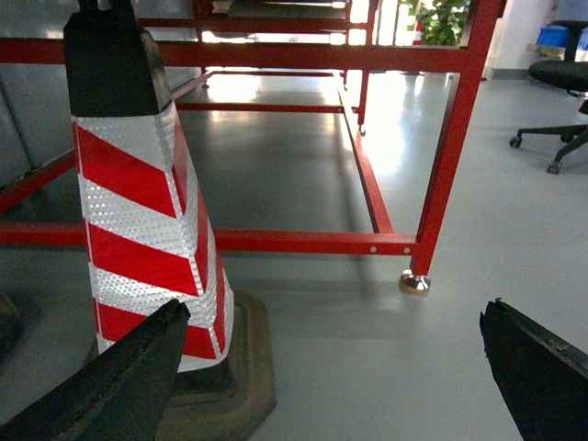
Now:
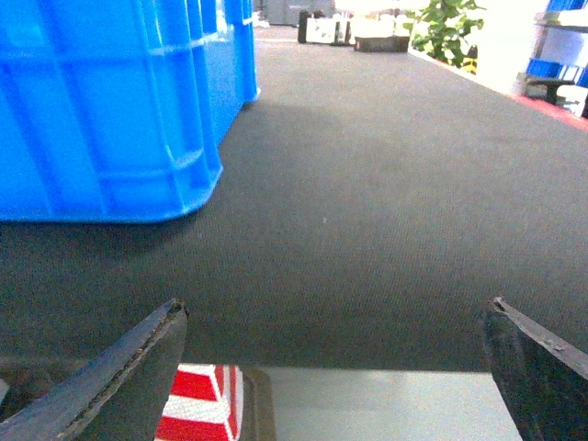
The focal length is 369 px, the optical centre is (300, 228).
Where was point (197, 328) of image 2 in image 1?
out of view
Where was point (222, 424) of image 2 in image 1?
[205, 330]
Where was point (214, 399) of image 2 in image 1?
[193, 294]
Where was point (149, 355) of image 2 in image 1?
on the gripper
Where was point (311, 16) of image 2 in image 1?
out of view
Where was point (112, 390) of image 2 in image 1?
on the gripper
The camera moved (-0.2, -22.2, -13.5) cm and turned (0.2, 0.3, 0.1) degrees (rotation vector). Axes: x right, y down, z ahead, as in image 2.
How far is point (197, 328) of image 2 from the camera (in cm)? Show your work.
Same point in image 1: out of view, so can't triangulate
Depth: about 19.0 cm
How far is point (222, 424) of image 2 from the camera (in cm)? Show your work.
Same point in image 1: (205, 330)
Lens distortion: small
Without the rotation = (205, 330) rotated by (-0.2, -0.3, -0.1) degrees = (203, 332)
Shift in y = 332 - 424 = -92 px
Pixels from centre = 332 - 228 = 104 px
Depth = (focal length * move down - pixels from centre * move ahead) / shift = (369 * (-22.2) - 104 * (-13.5)) / (-92) = (-8191.8 - (-1404)) / (-92) = -6787.8 / (-92) = 73.8 cm
